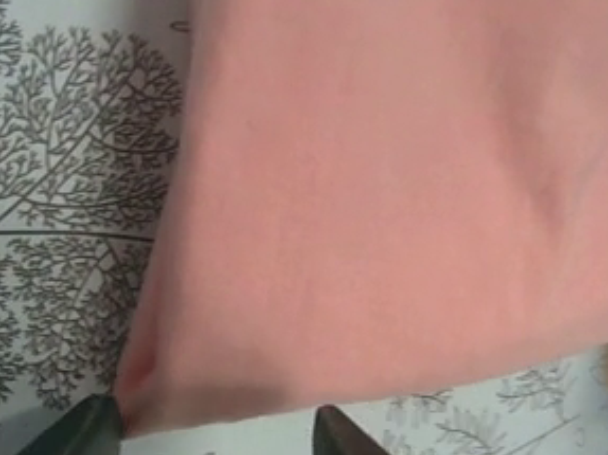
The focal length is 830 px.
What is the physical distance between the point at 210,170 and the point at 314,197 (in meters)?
0.022

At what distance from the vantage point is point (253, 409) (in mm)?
152

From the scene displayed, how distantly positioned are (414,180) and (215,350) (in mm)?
50

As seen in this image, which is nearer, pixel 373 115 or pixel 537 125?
pixel 373 115

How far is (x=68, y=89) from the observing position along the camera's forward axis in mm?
133

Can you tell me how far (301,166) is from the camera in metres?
0.142

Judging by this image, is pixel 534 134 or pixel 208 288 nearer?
pixel 208 288

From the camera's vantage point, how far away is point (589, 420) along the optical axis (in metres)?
0.304

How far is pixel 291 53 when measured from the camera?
13.5 cm

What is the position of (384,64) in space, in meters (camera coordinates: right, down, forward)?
(0.013, -0.028, 0.149)

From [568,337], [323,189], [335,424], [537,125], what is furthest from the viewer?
[568,337]

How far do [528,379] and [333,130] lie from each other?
0.150 metres

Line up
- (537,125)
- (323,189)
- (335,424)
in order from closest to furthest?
(335,424) → (323,189) → (537,125)

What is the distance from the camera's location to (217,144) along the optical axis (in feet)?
0.427

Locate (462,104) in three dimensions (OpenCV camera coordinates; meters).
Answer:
(0.030, -0.023, 0.165)

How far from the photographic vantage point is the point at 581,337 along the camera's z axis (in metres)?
0.217

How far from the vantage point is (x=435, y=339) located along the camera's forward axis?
0.173 m

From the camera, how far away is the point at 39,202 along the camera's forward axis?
0.134 meters

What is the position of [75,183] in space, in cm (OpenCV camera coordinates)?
(-3.8, -0.7, 13.7)

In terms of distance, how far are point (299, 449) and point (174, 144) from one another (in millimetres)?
85

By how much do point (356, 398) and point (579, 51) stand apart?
8.2 cm

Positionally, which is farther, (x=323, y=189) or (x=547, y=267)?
(x=547, y=267)
